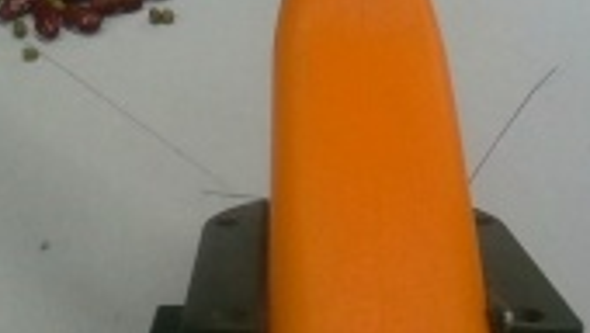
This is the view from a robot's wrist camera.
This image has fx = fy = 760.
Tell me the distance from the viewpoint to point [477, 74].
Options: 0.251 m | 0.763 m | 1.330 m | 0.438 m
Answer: 0.251 m
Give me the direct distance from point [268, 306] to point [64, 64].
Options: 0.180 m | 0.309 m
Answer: 0.180 m
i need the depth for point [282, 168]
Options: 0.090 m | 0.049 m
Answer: 0.090 m
